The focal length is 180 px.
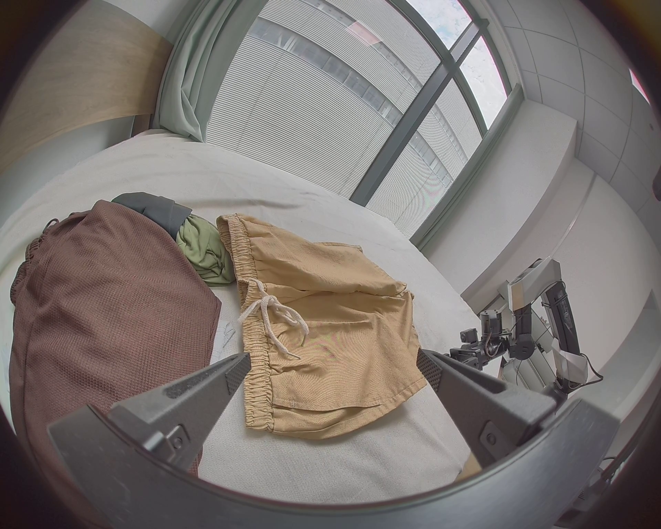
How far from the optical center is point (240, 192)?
0.484 m

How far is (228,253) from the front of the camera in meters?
0.256

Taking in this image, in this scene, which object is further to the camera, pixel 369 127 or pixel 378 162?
pixel 378 162

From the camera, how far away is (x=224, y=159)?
2.166 ft

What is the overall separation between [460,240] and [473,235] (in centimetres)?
15.7

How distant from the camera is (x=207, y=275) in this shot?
23.2 cm

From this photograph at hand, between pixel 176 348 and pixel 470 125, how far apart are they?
2.431 meters

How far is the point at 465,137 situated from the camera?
4.196 feet

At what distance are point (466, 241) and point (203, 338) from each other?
7.307ft

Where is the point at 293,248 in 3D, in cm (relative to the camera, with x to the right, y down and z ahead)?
(-7.4, -3.4, 34.9)

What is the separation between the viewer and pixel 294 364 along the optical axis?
0.201m

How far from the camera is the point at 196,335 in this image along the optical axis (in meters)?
0.156

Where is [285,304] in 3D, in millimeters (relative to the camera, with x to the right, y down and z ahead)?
(-70, 61, 266)

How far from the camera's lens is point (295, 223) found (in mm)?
523

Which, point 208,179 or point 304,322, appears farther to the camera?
point 208,179

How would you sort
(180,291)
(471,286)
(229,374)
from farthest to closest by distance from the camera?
(471,286) > (180,291) > (229,374)

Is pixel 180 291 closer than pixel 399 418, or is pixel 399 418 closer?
pixel 180 291

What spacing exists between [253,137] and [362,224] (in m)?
0.845

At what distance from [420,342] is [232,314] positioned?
0.423 meters

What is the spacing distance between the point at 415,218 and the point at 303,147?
1441mm

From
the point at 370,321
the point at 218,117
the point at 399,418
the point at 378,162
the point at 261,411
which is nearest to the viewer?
the point at 261,411

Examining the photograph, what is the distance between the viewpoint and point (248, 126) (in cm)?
82.1

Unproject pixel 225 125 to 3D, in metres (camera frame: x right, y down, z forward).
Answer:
(-0.603, -0.799, 0.762)
